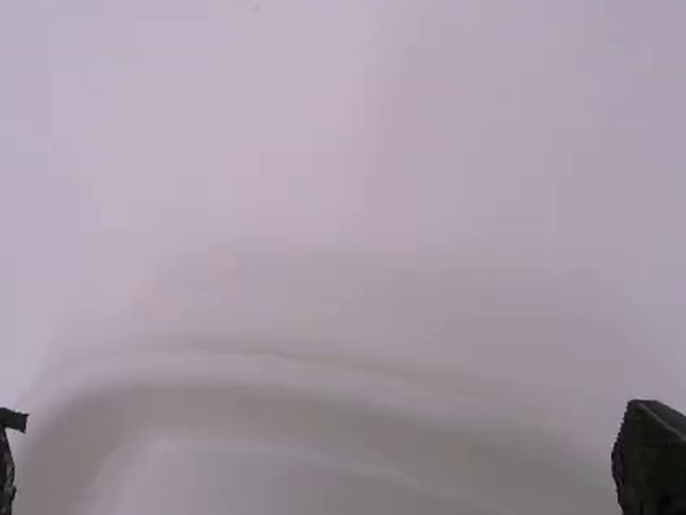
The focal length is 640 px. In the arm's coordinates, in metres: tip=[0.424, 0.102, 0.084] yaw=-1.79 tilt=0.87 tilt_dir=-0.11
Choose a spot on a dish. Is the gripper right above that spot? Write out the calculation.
Dish: pixel (312, 494)
Where the gripper would land: (366, 463)
Gap right in the image ≈ -0.017 m
Gap up in the image ≈ -0.009 m
Image right, in the arm's axes = (cos(yaw), sin(yaw)) = (cos(-1.79), sin(-1.79)) = (-0.217, -0.976)
Image up, in the arm's axes = (-sin(yaw), cos(yaw)) = (0.976, -0.217)
Move = gap right × image right + gap up × image up = -0.017 × (-0.217, -0.976) + (-0.009) × (0.976, -0.217) = (-0.005, 0.019) m
New position = tip + move = (0.424, 0.102) + (-0.005, 0.019) = (0.419, 0.121) m
Distance to move = √((-0.005)² + 0.019²) = 0.01965 m
Lined up (within 0.02 m)? 0.01965 < 0.02, so yes
